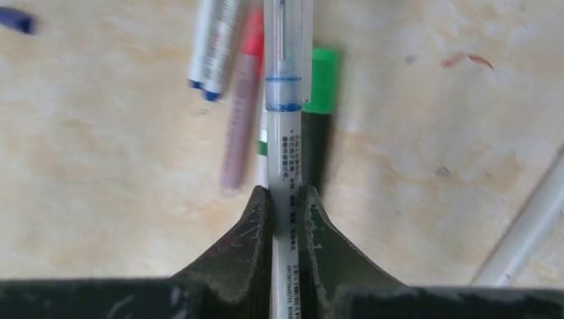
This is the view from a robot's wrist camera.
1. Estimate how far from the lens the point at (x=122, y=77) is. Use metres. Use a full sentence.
Looking through the camera, the point at (x=122, y=77) is about 0.272 metres away.
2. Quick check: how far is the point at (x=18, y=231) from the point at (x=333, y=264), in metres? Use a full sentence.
The Euclidean distance from the point at (x=18, y=231) to the point at (x=333, y=264) measures 0.322 metres.
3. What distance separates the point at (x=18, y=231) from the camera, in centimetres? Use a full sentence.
In camera coordinates, the point at (x=18, y=231) has a depth of 32.9 centimetres.
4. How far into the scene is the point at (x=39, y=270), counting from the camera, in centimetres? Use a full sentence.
In camera coordinates, the point at (x=39, y=270) has a depth of 32.7 centimetres.
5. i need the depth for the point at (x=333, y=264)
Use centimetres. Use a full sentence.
The camera is separated from the point at (x=333, y=264) by 8.4 centimetres.
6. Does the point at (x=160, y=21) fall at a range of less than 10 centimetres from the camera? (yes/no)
no
